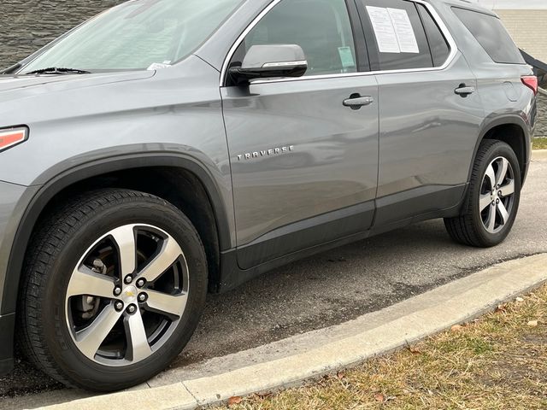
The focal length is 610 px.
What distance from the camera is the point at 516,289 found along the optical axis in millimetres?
3301

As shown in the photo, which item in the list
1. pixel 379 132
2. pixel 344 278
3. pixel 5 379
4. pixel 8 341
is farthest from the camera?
pixel 344 278

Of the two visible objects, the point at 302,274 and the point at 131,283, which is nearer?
the point at 131,283

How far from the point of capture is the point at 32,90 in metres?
2.32

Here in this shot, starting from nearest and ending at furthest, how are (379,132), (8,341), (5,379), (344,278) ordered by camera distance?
(8,341) → (5,379) → (379,132) → (344,278)

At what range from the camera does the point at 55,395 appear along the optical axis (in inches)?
98.7

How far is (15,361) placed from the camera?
282 cm

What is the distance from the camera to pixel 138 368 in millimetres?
2480

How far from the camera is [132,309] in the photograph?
2.44 m

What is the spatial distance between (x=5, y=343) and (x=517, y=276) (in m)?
2.71

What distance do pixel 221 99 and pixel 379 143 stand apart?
1.06 metres

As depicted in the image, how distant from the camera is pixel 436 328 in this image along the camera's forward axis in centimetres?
284

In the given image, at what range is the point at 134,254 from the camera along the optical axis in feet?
7.91

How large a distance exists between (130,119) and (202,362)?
118 centimetres

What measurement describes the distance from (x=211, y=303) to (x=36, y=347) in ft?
4.74

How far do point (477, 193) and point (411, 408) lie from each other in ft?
7.81

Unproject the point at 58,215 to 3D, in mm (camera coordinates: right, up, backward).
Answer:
(-798, -40, -2275)

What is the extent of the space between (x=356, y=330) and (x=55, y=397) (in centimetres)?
148

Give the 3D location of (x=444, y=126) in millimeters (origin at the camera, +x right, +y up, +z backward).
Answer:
(1065, 486, -3812)

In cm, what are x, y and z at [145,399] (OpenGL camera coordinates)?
(-46, -70, -220)

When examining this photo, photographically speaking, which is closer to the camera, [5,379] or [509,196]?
[5,379]

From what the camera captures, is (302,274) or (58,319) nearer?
(58,319)

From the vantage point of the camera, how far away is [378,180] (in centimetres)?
343
